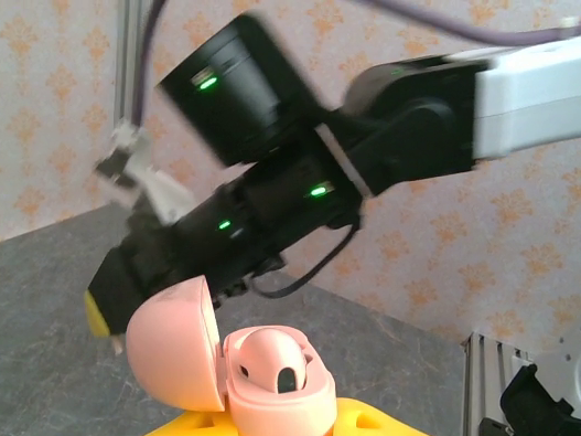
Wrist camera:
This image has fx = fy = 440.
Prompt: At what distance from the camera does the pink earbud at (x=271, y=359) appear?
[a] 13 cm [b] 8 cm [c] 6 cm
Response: b

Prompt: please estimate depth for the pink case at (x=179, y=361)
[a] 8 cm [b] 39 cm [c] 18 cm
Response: a

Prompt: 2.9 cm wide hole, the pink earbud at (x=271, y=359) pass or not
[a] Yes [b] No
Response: a

